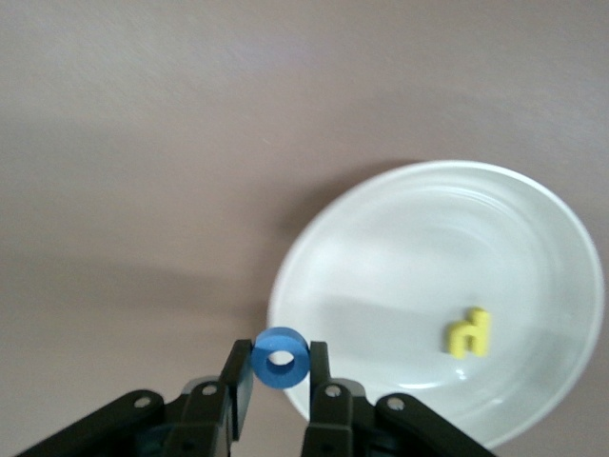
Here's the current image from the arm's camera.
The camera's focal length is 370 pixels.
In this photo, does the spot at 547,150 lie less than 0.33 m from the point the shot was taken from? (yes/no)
Yes

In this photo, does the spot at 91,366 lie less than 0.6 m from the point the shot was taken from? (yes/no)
Yes

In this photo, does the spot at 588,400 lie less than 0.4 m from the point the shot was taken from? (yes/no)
Yes

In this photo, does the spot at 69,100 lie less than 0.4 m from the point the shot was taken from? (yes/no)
Yes

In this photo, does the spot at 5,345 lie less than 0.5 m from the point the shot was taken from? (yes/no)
Yes

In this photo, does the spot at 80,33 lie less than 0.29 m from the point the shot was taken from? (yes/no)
Yes

